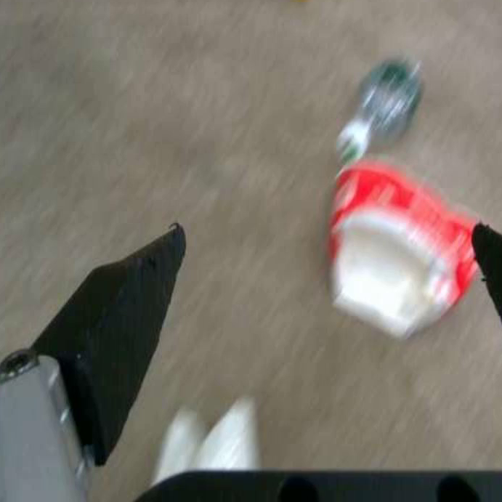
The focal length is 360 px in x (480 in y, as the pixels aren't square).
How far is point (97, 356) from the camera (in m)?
0.073
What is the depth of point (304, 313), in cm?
29.0
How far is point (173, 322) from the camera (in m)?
0.271
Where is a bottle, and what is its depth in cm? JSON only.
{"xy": [392, 88], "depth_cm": 42.7}
